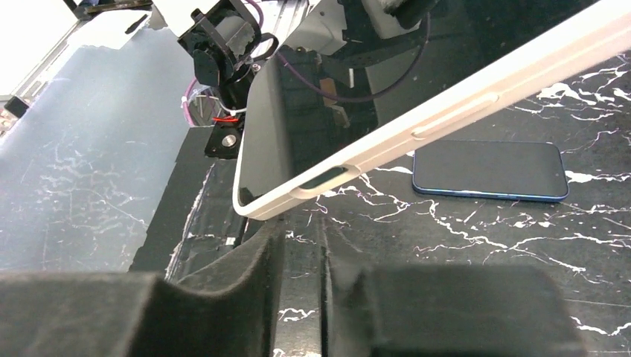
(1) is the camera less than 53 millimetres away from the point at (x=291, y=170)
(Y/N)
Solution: N
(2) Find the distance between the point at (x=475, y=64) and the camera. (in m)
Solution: 0.056 metres
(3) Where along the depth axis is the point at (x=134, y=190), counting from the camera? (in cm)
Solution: 43.1 centimetres
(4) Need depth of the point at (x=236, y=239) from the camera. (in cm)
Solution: 36.3 centimetres
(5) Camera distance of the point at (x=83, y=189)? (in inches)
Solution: 17.8 inches
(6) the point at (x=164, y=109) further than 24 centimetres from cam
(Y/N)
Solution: Y
